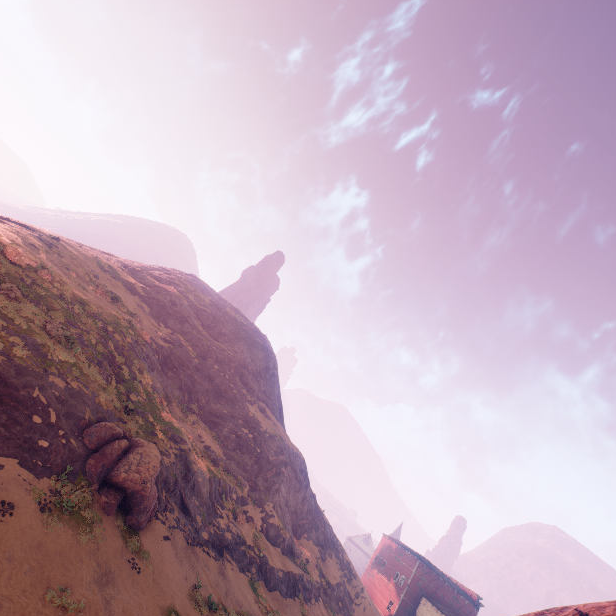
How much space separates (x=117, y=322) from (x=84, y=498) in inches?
618

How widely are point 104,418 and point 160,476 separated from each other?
5.17m

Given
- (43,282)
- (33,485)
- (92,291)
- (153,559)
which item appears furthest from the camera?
(92,291)

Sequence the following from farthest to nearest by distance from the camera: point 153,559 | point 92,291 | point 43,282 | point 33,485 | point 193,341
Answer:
point 193,341
point 92,291
point 43,282
point 153,559
point 33,485

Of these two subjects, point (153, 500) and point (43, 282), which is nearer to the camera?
point (153, 500)

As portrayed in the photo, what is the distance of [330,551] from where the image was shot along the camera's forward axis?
43.0 m

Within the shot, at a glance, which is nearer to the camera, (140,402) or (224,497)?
(140,402)

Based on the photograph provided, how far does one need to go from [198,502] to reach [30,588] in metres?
13.5

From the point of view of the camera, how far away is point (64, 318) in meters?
20.9

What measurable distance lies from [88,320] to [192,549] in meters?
16.7

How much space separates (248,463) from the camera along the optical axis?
33537 millimetres

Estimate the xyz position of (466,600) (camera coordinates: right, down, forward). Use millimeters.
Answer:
(26443, 49048, 53608)

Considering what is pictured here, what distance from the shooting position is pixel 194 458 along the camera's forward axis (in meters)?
24.5

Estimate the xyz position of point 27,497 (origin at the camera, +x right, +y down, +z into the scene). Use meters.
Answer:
(-10.82, 7.32, 12.26)

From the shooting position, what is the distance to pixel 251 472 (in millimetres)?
33132

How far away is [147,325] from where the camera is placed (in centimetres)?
3470

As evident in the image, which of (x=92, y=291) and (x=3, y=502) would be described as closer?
(x=3, y=502)

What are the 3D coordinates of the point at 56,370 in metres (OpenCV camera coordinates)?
(-13.33, 3.33, 16.85)

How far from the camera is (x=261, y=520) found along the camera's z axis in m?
29.2

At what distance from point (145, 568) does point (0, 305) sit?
15.0m

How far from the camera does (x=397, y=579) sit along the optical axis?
55.9 metres

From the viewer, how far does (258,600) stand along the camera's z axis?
21.6m

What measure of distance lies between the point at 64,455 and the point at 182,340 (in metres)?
25.4
